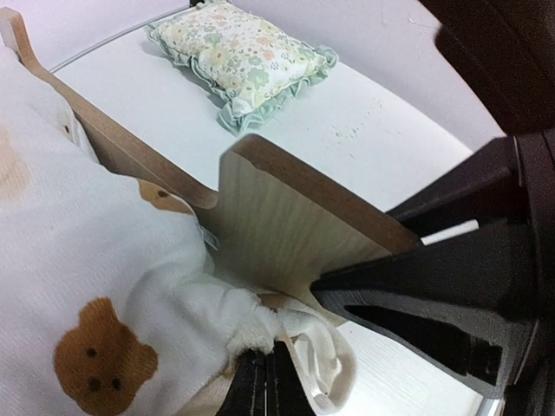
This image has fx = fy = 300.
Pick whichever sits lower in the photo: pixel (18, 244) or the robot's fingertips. the robot's fingertips
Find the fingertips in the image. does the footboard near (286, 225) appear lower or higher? higher
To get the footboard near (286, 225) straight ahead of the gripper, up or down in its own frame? up
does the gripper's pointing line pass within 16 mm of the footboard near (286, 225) no
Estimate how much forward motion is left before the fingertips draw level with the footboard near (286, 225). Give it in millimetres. 26
